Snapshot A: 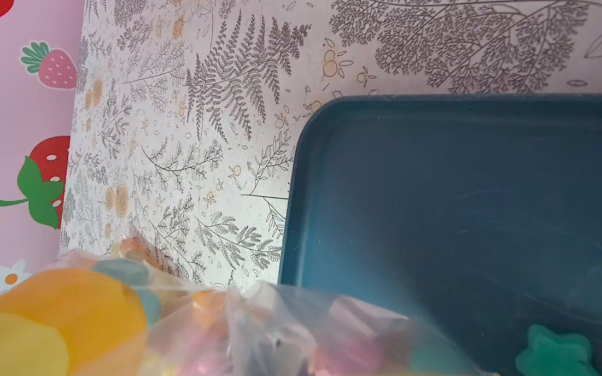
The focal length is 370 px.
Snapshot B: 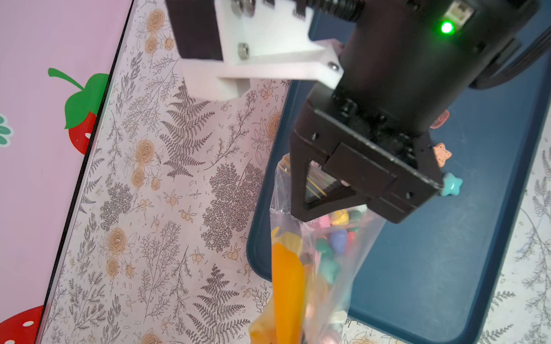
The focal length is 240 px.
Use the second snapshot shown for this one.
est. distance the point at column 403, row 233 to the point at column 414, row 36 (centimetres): 21.8
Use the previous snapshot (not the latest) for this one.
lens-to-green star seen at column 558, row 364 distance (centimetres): 14.2
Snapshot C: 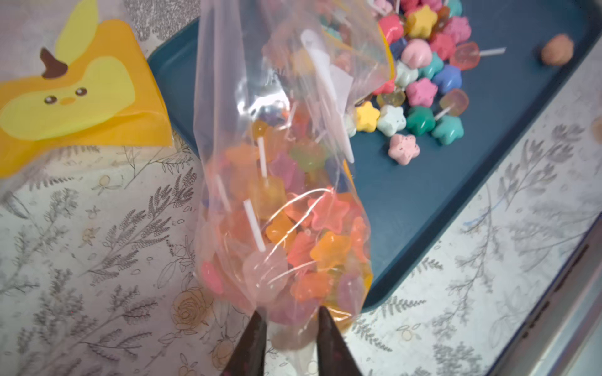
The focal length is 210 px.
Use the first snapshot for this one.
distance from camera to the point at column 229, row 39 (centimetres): 30.0
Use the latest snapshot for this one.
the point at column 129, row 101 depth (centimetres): 15.6
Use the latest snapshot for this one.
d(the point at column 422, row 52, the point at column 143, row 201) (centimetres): 24.9
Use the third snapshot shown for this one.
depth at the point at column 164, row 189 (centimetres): 17.3
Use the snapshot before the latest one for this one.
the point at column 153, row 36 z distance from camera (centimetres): 44.3
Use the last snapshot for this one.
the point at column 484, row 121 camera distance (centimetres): 18.4
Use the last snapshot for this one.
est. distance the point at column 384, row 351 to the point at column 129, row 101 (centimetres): 25.3
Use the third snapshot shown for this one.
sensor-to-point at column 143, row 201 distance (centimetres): 17.1
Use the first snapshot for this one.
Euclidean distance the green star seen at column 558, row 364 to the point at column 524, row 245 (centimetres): 3.9
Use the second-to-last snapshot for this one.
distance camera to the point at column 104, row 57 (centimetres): 48.3
